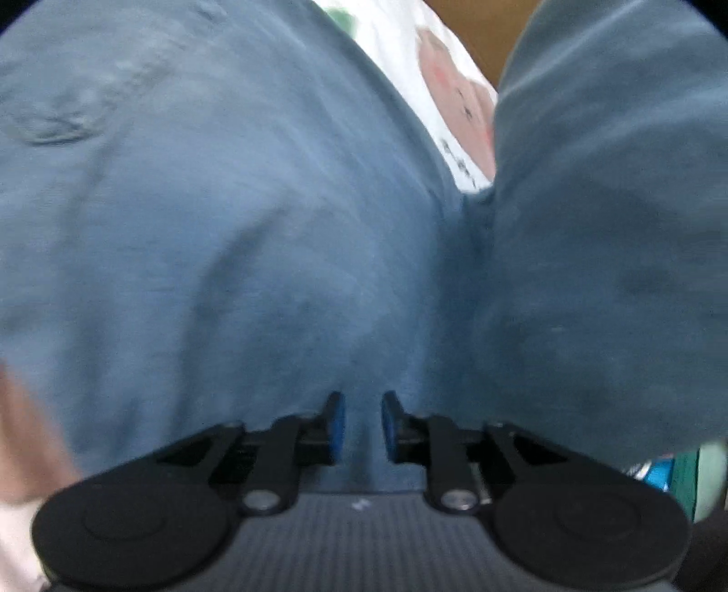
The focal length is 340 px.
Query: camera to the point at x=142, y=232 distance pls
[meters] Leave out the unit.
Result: 0.106
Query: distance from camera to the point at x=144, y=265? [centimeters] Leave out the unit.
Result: 10.6
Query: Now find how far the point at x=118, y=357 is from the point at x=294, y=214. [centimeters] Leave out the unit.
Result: 10.1
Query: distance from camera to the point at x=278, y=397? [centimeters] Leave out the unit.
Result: 14.4
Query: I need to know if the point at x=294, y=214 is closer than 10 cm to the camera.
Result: no
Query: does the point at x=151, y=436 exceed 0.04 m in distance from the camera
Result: yes
